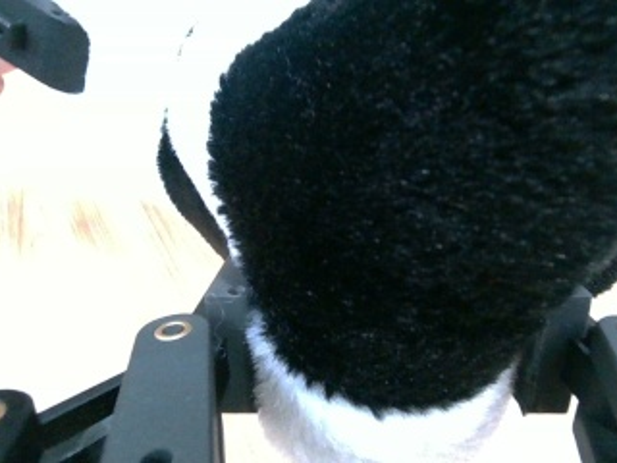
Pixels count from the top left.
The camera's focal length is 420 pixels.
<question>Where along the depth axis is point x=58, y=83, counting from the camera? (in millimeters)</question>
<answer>142 mm.</answer>
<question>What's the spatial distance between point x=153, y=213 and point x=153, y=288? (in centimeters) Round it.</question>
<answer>6 cm.</answer>
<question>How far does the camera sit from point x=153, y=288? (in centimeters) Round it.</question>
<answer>24 cm.</answer>
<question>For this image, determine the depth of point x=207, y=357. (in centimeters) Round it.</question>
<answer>7 cm.</answer>
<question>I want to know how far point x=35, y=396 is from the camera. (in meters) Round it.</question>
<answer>0.20 m.</answer>
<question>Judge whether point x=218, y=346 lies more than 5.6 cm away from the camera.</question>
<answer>Yes.</answer>
